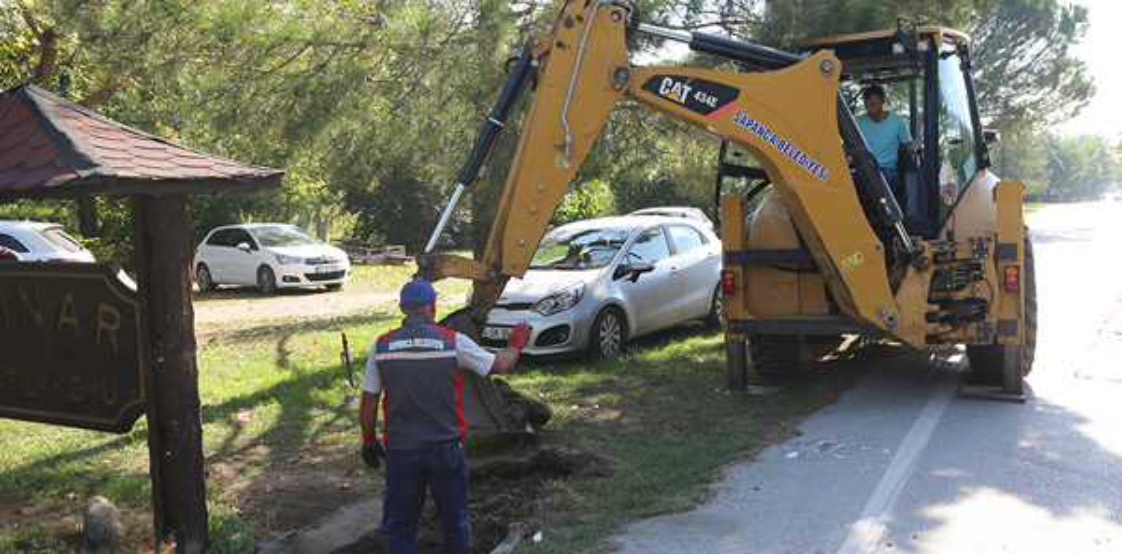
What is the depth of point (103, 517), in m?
5.172
